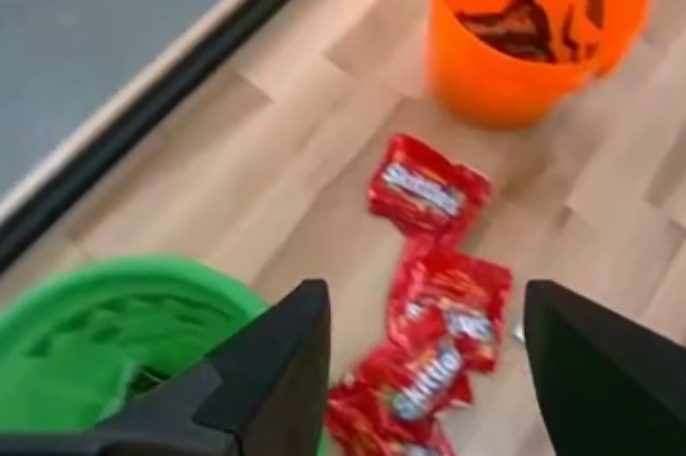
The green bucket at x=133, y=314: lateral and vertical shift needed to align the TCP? Go 137 millimeters to the left and 113 millimeters down.
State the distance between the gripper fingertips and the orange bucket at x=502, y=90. That's about 316 millimeters.
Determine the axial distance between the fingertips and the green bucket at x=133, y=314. Around 186 millimeters forward.
